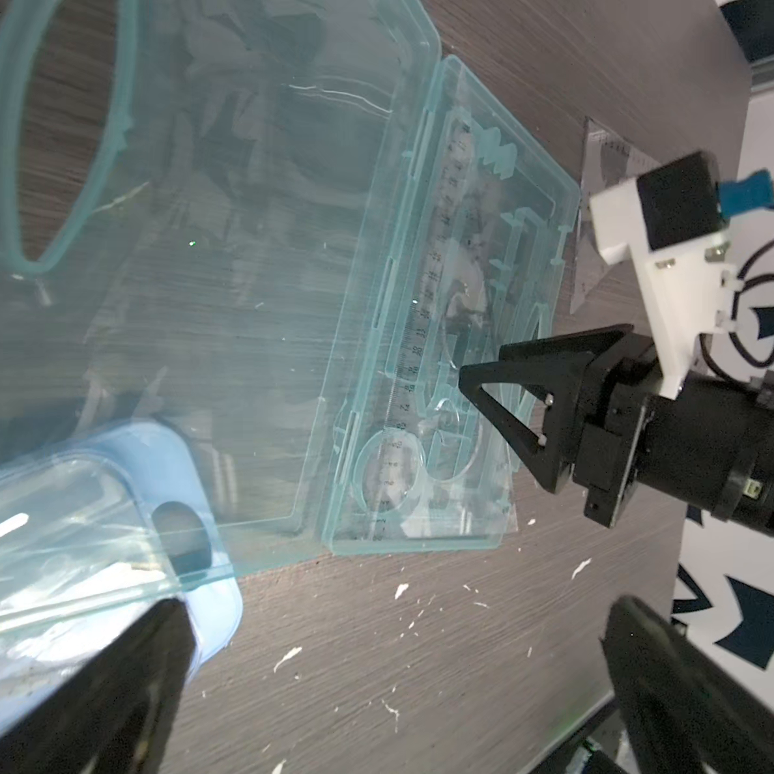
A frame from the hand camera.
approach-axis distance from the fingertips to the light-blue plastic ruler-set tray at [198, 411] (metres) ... 0.097
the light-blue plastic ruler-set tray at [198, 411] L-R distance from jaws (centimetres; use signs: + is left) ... 7.9
